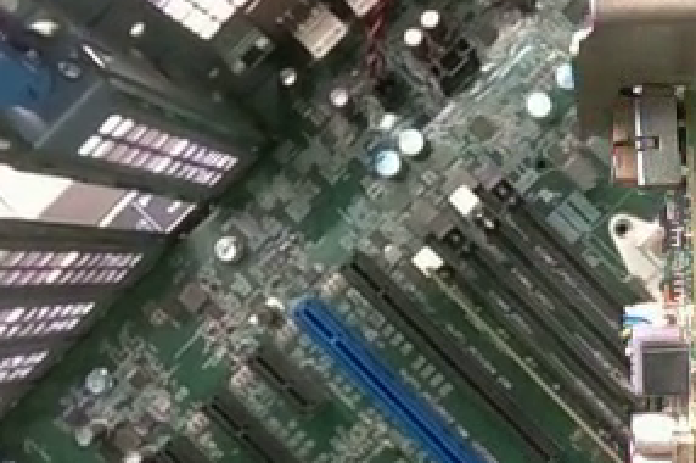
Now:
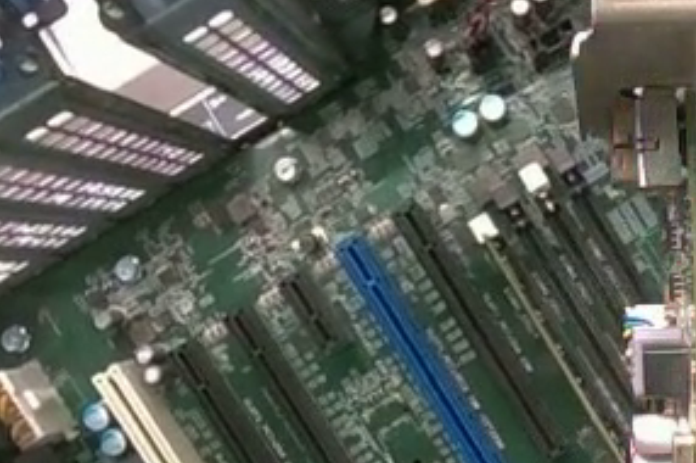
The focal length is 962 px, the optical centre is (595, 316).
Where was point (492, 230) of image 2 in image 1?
[437, 261]
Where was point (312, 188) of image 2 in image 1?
[256, 262]
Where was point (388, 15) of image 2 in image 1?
[288, 77]
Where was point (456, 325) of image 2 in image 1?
[427, 361]
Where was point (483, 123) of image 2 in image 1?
[405, 158]
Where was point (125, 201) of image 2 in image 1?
[77, 317]
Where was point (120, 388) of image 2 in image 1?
out of view
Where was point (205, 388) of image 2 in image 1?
out of view
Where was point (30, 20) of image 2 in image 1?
out of view
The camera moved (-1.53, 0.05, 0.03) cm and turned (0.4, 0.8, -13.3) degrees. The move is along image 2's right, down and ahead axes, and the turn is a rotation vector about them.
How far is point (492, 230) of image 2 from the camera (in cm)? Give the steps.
Match in image 1: (437, 261)
Lens distortion: small
Without the rotation = (437, 261) rotated by (-0.4, -0.8, 13.3) degrees = (440, 231)
Parallax in x = 440 − 492 = -52 px
Pixels from centre = 440 − 595 = -155 px
Depth = (focal length × move right − pixels from centre × move ahead) ÷ parallax = (962 × (-1.53) − (-155) × 0.03) ÷ (-52) = (-1471.86 − (-4.65)) ÷ (-52) = -1467.21 ÷ (-52) = 28.2 cm
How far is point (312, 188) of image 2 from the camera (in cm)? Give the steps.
Match in image 1: (256, 262)
Lens distortion: small
Without the rotation = (256, 262) rotated by (-0.4, -0.8, 13.3) degrees = (262, 190)
Parallax in x = 262 − 312 = -50 px
Pixels from centre = 262 − 595 = -333 px
Depth = (focal length × move right − pixels from centre × move ahead) ÷ parallax = (962 × (-1.53) − (-333) × 0.03) ÷ (-50) = (-1471.86 − (-9.99)) ÷ (-50) = -1461.87 ÷ (-50) = 29.2 cm
